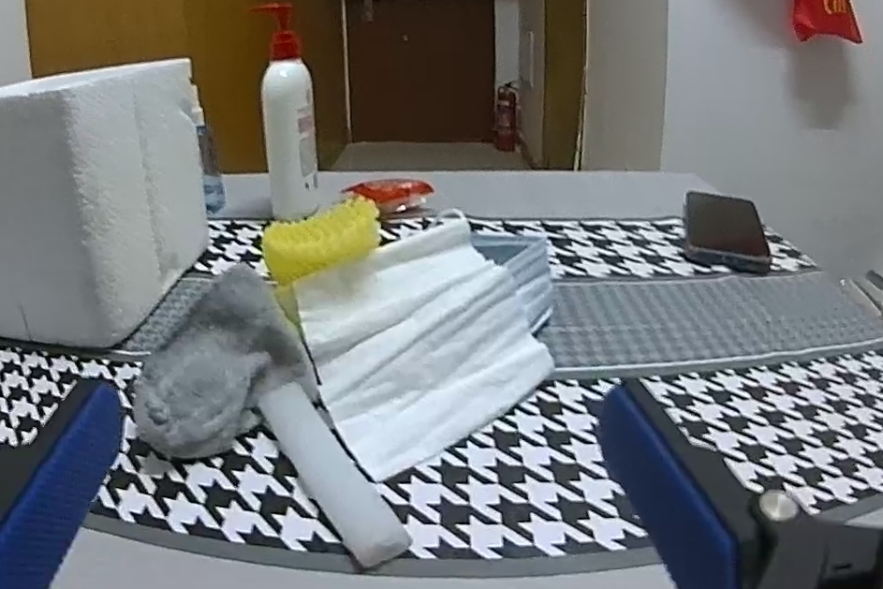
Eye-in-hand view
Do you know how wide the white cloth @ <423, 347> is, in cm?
11.3 centimetres, roughly.
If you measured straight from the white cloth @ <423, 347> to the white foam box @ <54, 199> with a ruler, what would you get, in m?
roughly 0.216 metres
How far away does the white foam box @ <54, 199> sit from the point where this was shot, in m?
0.290 metres or so.
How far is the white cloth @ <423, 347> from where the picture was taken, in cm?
I'd say 27.8 centimetres.
